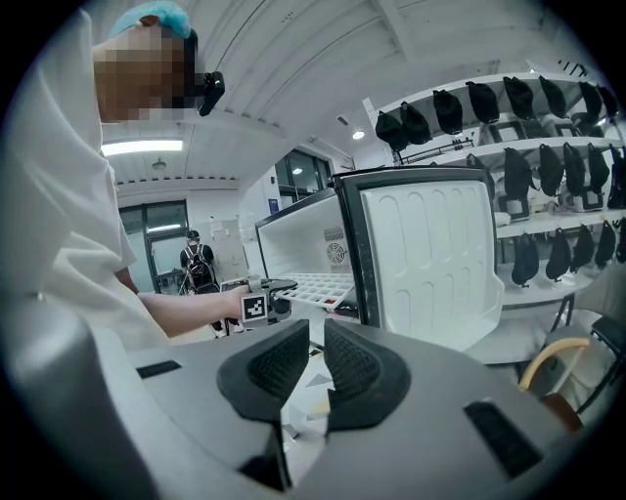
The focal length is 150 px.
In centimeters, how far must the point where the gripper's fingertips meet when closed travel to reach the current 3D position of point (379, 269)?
17.9

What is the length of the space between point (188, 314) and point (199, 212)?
11.008 feet

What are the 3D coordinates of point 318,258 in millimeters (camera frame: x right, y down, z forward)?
(14, 45, 645)

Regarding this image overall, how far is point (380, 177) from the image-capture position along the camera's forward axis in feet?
0.75

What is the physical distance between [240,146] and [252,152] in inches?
10.99

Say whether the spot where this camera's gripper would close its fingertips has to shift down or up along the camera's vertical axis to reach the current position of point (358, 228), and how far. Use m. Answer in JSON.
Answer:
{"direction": "up", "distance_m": 0.086}

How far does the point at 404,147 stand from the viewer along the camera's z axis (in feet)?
2.17

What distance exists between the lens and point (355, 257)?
24.6 centimetres

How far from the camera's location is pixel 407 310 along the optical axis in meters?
0.26

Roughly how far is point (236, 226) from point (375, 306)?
3.13 m

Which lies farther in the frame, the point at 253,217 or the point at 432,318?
the point at 253,217

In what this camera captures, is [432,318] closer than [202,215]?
Yes

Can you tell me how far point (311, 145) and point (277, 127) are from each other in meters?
3.52

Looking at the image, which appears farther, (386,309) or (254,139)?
(254,139)

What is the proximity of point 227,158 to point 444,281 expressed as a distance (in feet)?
10.50

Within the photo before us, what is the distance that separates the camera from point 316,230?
0.62 meters

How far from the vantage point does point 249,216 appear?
10.950 ft

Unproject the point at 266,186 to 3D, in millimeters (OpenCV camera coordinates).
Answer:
(-1342, -1719, 3793)

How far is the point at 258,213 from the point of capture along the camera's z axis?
3.52 meters

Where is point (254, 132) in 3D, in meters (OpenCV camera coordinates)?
(-0.817, -1.572, 1.616)

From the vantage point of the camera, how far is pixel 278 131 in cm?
183.9

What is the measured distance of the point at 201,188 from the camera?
2627mm

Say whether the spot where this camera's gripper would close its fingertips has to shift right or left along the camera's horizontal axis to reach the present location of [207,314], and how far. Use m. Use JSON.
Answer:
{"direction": "left", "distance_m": 0.207}

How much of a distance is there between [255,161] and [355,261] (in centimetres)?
313.4

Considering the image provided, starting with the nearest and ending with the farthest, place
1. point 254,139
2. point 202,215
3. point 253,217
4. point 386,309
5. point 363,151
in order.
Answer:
point 386,309 → point 254,139 → point 202,215 → point 253,217 → point 363,151

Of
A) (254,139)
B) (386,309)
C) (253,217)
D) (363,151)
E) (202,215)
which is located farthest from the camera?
(363,151)

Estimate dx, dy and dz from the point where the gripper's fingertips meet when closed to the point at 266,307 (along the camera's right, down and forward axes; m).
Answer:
(-0.092, 0.067, 0.174)
